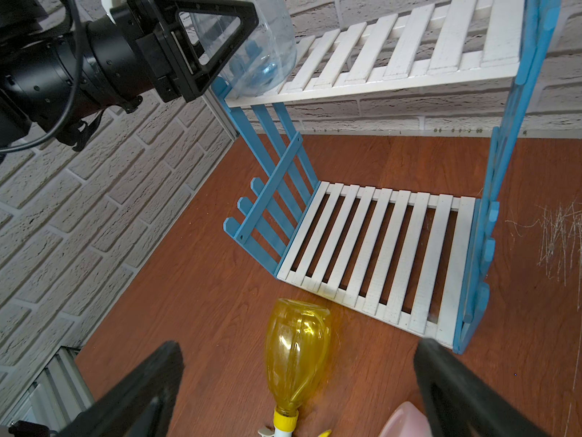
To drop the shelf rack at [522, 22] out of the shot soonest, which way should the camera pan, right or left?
left

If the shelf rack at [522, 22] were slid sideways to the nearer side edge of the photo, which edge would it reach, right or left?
right

